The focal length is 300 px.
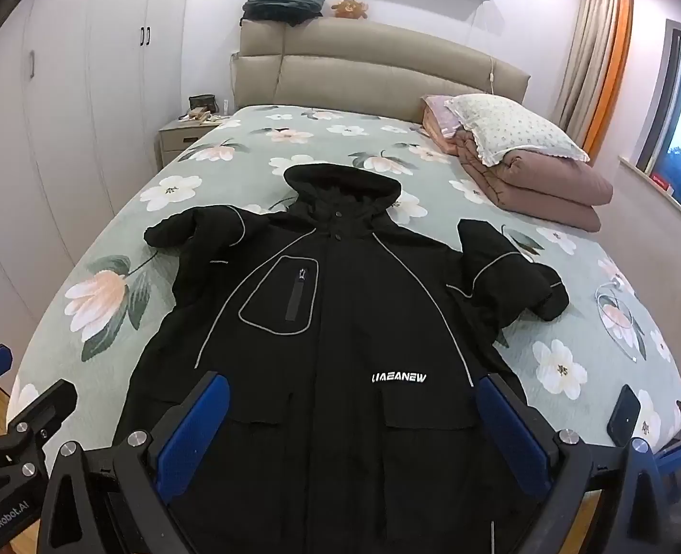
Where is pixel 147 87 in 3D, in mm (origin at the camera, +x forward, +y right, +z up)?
(1306, -1248, 1219)

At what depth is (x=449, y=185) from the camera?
0.952 metres

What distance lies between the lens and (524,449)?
2.55 inches

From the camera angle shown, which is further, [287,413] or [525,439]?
[287,413]

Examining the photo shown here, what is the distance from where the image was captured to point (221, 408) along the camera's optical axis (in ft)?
0.348

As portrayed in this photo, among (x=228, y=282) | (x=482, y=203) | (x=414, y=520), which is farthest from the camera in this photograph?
(x=482, y=203)

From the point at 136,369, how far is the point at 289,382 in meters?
0.222

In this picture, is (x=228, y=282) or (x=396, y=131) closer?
(x=228, y=282)

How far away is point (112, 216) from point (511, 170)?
6.456 ft

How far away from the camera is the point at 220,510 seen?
233 millimetres

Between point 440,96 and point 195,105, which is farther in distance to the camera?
point 195,105

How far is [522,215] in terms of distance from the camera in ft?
2.922

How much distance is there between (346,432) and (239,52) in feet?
6.782

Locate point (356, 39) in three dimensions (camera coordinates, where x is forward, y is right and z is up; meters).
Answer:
(1.339, 0.073, 1.401)

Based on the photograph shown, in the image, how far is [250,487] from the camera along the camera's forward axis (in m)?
0.261

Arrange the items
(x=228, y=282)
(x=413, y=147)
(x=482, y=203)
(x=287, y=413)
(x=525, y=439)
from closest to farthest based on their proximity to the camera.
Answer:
(x=525, y=439)
(x=287, y=413)
(x=228, y=282)
(x=482, y=203)
(x=413, y=147)

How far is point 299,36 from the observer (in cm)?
134.3

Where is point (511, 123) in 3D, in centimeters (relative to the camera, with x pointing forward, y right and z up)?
(86.0, 61.9, 57.7)

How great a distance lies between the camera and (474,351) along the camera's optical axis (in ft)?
1.380

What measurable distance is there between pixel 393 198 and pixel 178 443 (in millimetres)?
670

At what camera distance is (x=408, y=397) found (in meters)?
0.363

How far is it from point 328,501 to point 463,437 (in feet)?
0.622

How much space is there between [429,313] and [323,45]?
1721mm
